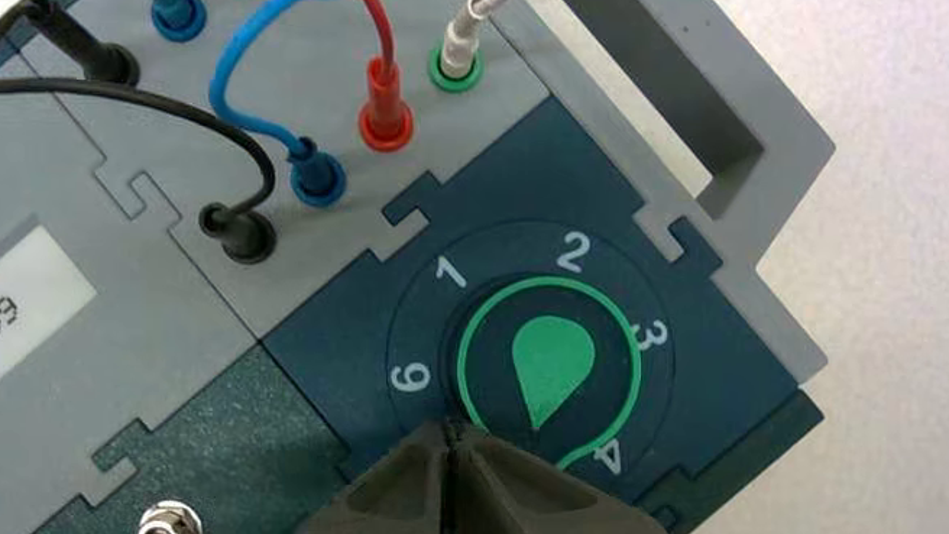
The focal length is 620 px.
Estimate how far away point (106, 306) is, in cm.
14.9
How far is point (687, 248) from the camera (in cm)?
14.7
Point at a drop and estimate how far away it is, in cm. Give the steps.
Position in the image: (554, 359)
Endpoints: (545, 316), (564, 401)
Size in the image = sqrt((564 - 545)^2 + (401 - 316)^2) = 87 px
Actual size: about 1.9 cm
Distance from the camera = focal length * actual size / size in the image = 620 * 1.9 / 87 = 13.5 cm
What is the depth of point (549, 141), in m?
0.147
